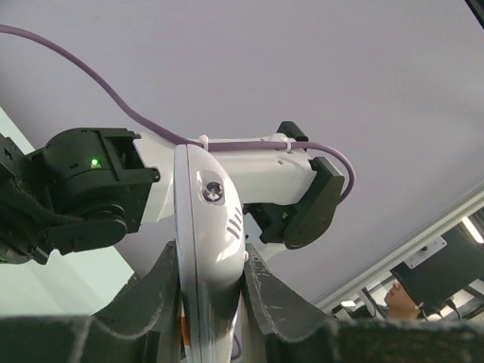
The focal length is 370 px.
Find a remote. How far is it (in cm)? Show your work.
Pixel: (211, 241)
Opposite edges: (179, 270), (244, 265)
Size in pixels = √((244 − 179)² + (270 − 265)²) = 65 px
Real size ≈ 2.0 cm
Distance = focal length × real size ÷ size in pixels = 370 × 2.0 ÷ 65 = 11.4 cm
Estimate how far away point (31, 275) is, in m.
0.536
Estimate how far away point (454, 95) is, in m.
0.781
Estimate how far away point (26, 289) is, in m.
0.511
